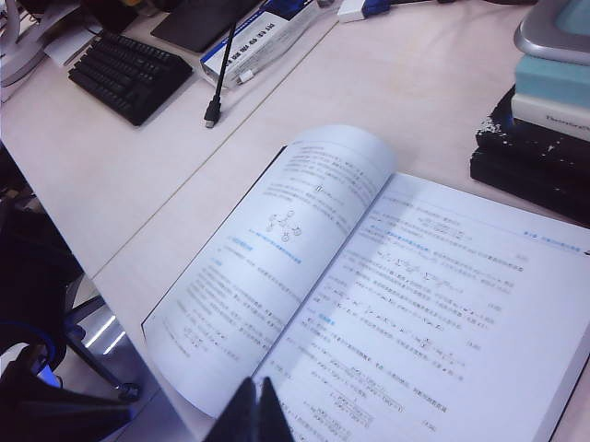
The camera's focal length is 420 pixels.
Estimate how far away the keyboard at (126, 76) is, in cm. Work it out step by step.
Physical size ≈ 13.4 cm
Edge pixels: (106, 105), (149, 46)
Size in the image = √((149 - 106)² + (105 - 46)²) = 73 px
Depth = focal length · physical size / size in the image = 420 · 13.4 / 73 = 77.1 cm
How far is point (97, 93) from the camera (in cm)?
77.9
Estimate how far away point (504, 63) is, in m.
0.433
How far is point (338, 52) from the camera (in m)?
0.572
